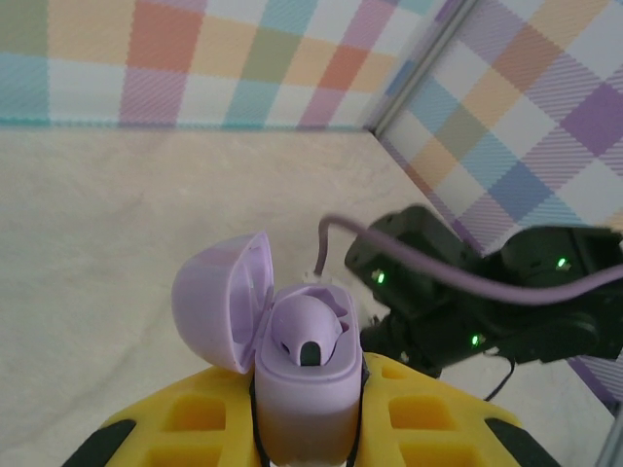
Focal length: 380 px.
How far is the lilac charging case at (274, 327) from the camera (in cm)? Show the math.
True size ≈ 4.6 cm
Endpoints: (214, 246), (355, 437)
Size in pixels = √((355 − 214)² + (437 − 246)²) = 237 px
Depth = focal length × true size ÷ size in pixels = 380 × 4.6 ÷ 237 = 7.4 cm
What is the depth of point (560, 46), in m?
0.67
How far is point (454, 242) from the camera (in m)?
0.27
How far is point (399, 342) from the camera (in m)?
0.30
